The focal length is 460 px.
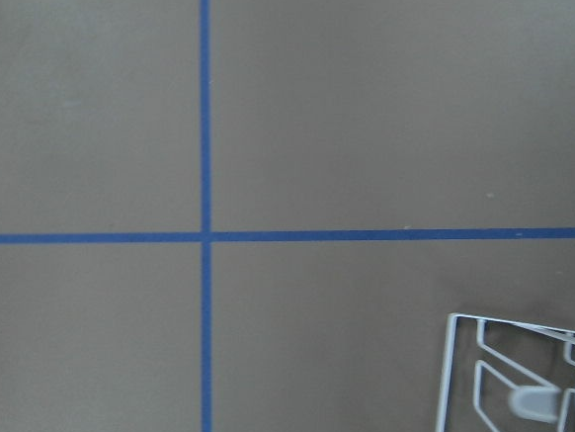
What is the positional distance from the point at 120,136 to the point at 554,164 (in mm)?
405

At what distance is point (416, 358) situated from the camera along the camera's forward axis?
41.4cm

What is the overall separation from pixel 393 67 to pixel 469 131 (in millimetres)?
92

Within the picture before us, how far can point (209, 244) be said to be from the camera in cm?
43.3

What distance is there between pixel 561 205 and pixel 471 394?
188 mm

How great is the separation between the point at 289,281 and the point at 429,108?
0.205 m

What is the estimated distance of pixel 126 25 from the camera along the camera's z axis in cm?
44.8

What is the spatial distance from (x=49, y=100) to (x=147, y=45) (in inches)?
4.35

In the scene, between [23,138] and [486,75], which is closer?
[486,75]

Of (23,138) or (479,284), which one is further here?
(23,138)

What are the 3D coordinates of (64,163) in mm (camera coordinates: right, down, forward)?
(-217, -51, 446)

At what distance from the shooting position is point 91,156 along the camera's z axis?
444 millimetres

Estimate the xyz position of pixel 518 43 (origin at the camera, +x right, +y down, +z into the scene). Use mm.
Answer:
(212, -159, 421)

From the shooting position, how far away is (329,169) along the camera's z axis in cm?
42.8

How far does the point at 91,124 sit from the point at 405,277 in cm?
33.3

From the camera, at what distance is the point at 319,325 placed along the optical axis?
422 mm

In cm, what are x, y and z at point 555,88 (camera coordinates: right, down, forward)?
(24.4, -11.6, 41.7)

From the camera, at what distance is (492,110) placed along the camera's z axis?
42.0 centimetres

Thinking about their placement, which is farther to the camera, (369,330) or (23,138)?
(23,138)

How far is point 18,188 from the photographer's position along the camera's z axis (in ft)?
1.471

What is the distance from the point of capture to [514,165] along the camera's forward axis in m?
0.416
